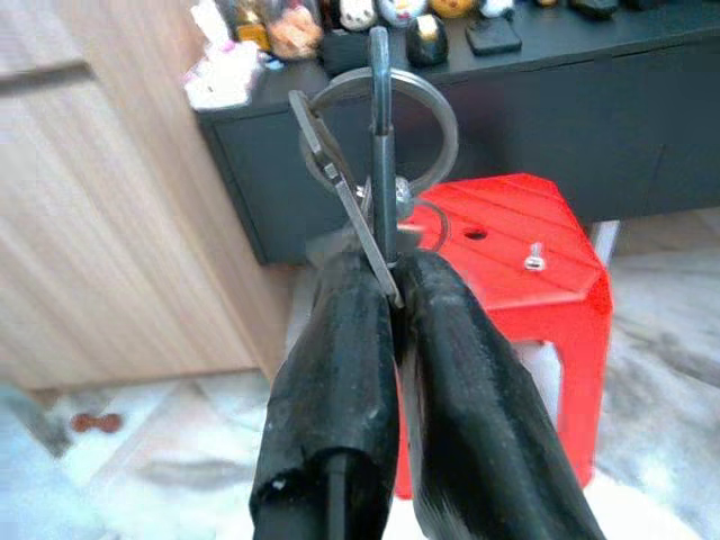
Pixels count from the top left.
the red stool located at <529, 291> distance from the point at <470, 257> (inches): 3.2
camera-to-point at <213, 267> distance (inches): 29.0
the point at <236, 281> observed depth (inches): 32.2
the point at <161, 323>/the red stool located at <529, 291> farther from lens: point at <161, 323>
